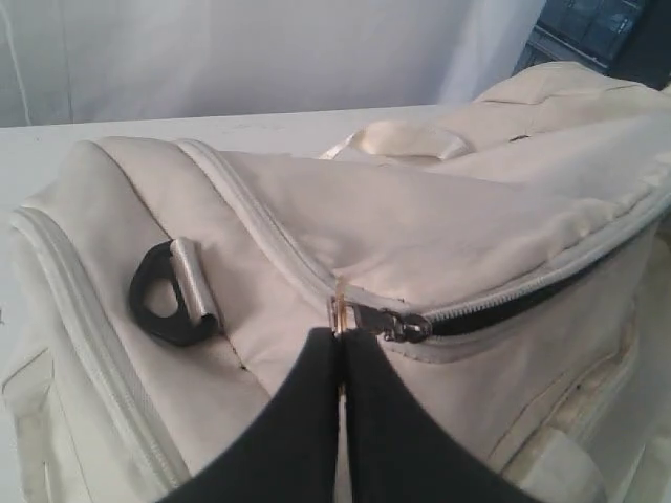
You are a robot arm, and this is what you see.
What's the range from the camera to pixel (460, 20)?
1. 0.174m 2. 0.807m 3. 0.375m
2. 0.807m
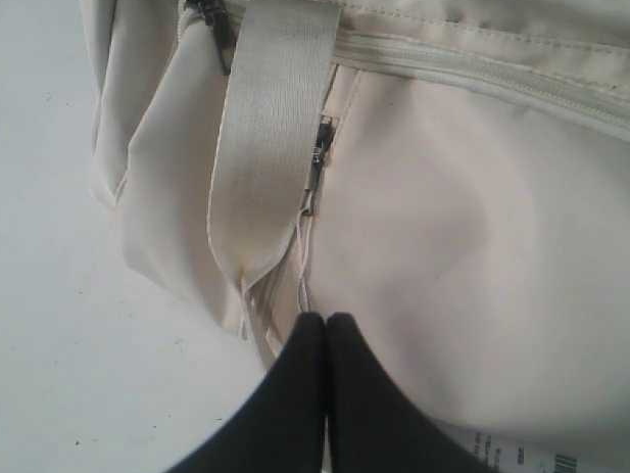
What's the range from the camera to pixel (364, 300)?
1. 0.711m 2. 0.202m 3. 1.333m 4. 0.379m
2. 0.202m
